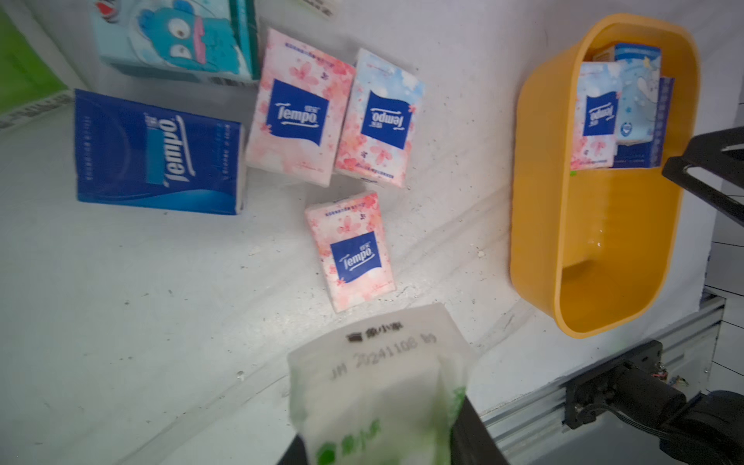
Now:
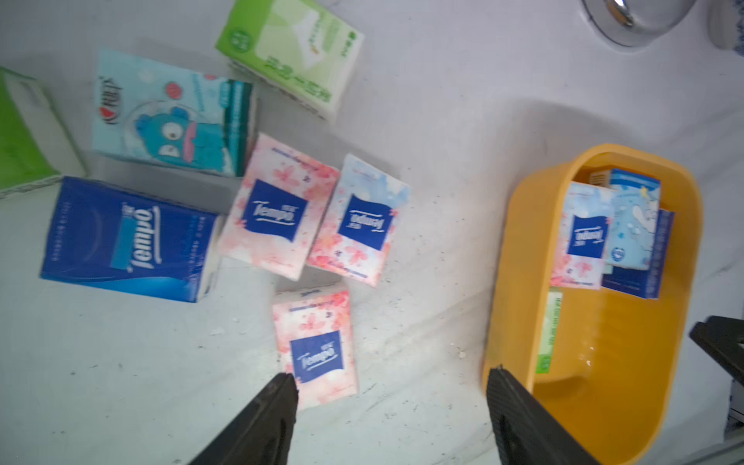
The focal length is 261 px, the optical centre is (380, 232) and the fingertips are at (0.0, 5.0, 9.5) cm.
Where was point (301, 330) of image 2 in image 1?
[339, 233]
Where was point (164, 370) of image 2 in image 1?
[213, 291]
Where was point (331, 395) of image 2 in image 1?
[373, 292]
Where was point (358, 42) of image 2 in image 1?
out of view
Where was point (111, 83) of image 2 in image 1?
out of view
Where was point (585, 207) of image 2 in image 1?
[597, 86]
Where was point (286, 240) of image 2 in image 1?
[313, 143]
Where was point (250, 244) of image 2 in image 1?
[279, 150]
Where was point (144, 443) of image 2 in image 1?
[207, 359]
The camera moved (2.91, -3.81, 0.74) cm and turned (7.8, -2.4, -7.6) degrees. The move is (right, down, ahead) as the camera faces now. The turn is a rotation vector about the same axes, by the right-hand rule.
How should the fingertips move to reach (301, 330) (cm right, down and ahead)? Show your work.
Match in image 1: (339, 233)
Lens distortion: small, but non-square pixels can throw off triangulation
Estimated depth ≈ 16.8 cm
Right of the camera ≈ -5.1 cm
Down from the camera ≈ 5.9 cm
From the fingertips = (right, down, depth) - fingertips = (-5.1, 5.9, 16.8) - (0.0, 5.0, 9.5) = (-5.1, 0.9, 7.3) cm
If I closed now, would that point be between the fingertips? no
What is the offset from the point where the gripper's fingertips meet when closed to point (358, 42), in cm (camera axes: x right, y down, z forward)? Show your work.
Match in image 1: out of view, so can't triangulate
Estimated depth ≈ 16.0 cm
Right of the camera ≈ -1.4 cm
Down from the camera ≈ -10.9 cm
From the fingertips = (right, down, depth) - fingertips = (-1.4, -10.9, 16.0) - (0.0, 5.0, 9.5) = (-1.4, -15.9, 6.5) cm
If I closed now, would that point be between the fingertips? no
